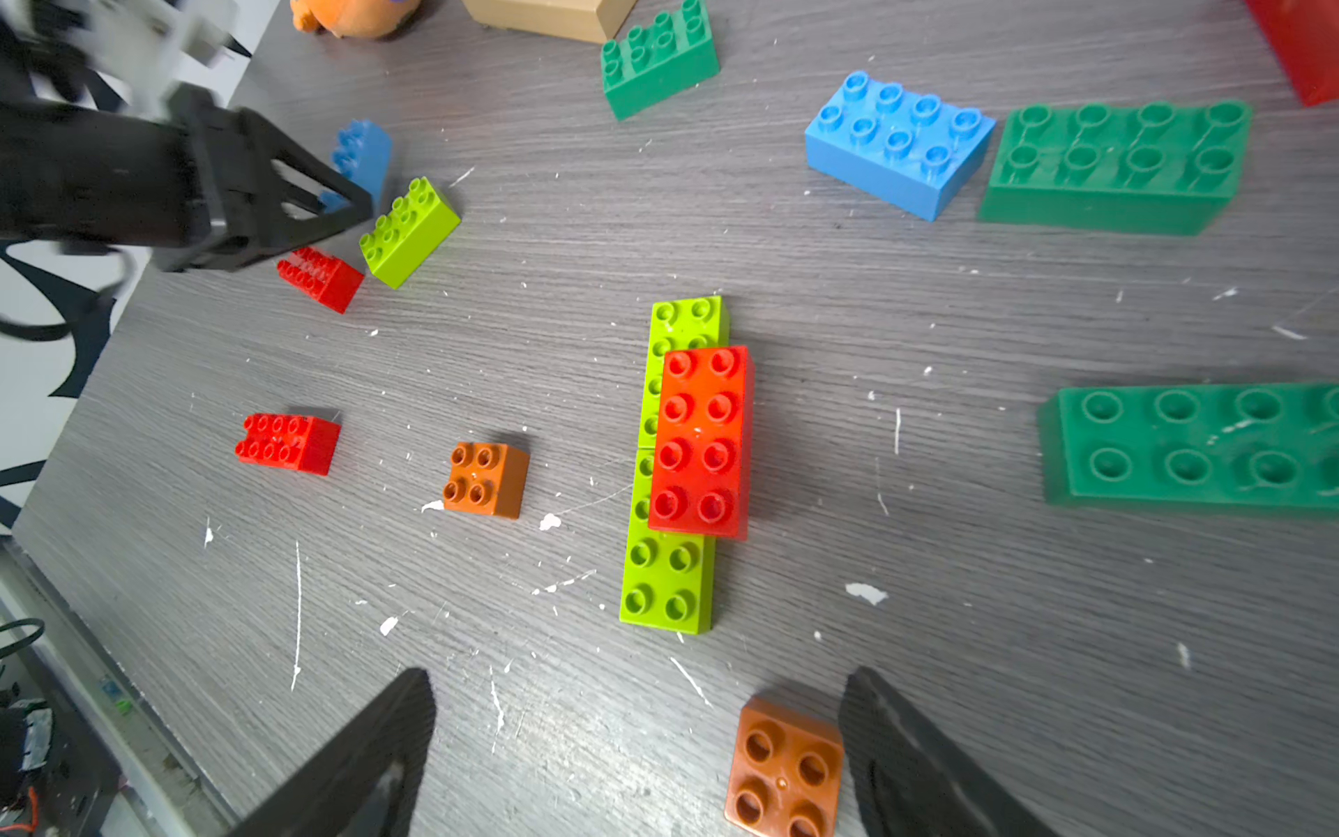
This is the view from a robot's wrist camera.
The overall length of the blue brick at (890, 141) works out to 2.5 inches.
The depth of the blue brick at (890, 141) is 7.3 inches.
